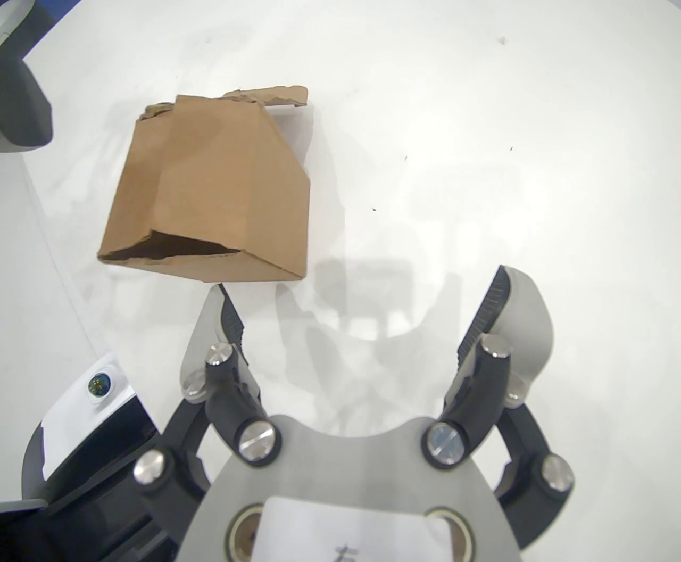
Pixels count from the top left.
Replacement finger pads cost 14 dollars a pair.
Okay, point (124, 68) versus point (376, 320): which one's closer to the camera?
Point (376, 320).
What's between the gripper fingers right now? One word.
Nothing
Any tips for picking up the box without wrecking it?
Grip gently, avoid the torn flaps.
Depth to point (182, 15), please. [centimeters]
Approx. 25.6 cm.
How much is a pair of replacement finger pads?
14 dollars
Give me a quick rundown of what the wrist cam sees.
A worn brown cardboard box with torn, partly open flaps sits on a white surface at the upper left. The gripper's two fingers are spread open at the bottom of the view. Parts of other grey and black hardware show along the left edge.
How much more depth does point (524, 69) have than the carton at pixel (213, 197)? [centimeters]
Approx. 9.2 cm.
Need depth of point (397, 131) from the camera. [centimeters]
Approx. 19.8 cm.
